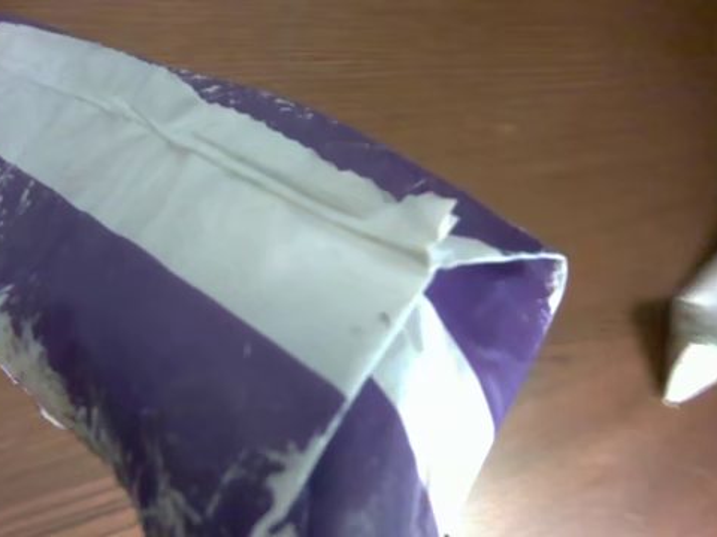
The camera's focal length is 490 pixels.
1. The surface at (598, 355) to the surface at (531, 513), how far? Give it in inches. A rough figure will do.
5
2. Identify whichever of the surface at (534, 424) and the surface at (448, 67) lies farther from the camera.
surface at (534, 424)
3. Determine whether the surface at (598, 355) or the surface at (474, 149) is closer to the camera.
surface at (474, 149)
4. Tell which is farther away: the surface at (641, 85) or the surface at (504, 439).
surface at (641, 85)
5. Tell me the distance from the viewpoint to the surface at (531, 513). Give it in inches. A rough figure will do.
14
